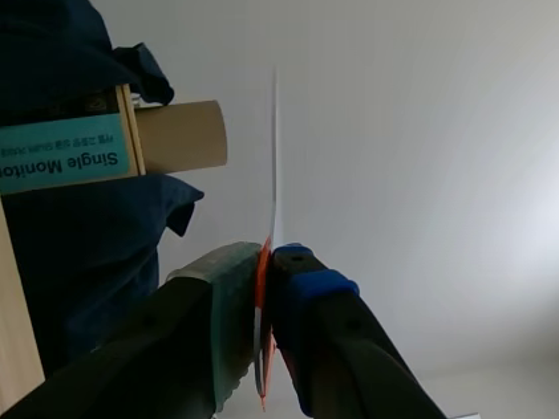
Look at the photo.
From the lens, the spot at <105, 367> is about 75 mm away.
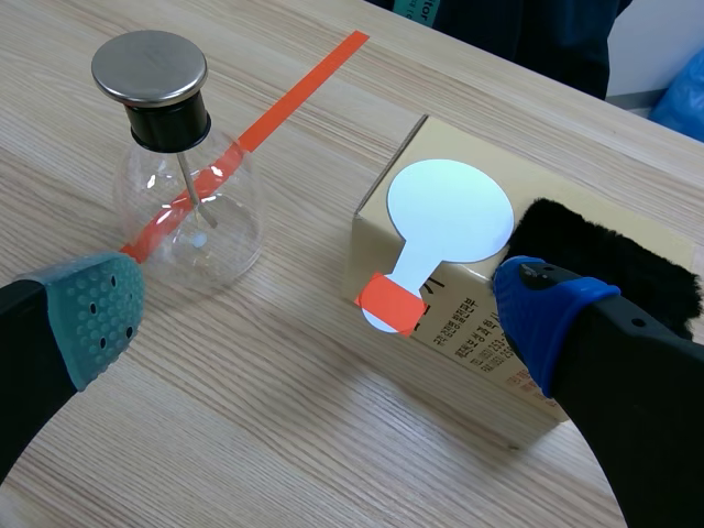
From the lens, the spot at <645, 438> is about 67 mm away.
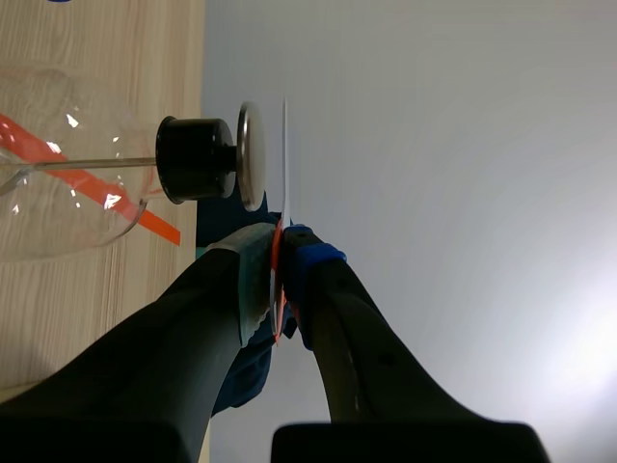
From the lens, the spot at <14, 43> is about 237 mm away.
